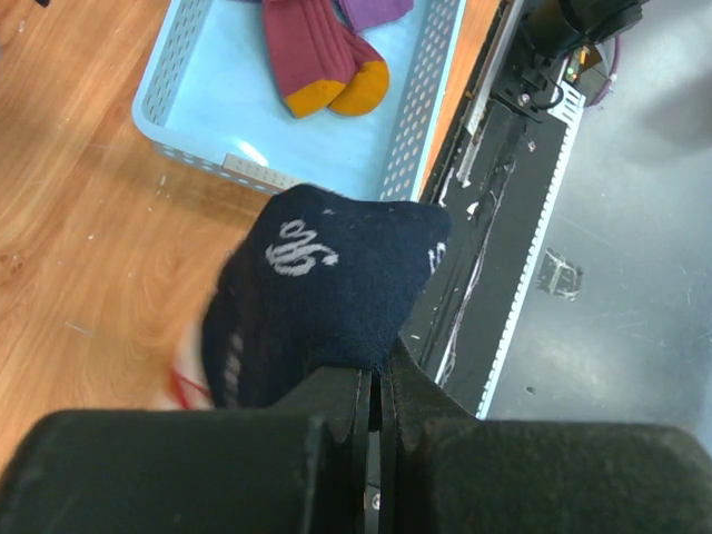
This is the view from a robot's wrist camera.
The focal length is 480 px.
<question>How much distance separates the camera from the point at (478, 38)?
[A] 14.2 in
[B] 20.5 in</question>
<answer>[B]</answer>
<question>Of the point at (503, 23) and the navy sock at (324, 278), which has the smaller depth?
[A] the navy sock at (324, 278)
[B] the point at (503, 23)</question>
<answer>[A]</answer>
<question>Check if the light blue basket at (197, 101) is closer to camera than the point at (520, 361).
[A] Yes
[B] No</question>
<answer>[A]</answer>
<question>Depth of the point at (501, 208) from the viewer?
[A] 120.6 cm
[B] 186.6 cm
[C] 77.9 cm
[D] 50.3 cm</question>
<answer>[D]</answer>
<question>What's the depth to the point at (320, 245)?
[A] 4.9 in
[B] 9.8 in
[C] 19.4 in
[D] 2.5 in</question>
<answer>[A]</answer>
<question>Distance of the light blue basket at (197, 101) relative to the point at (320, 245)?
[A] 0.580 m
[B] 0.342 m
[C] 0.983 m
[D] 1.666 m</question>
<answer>[B]</answer>
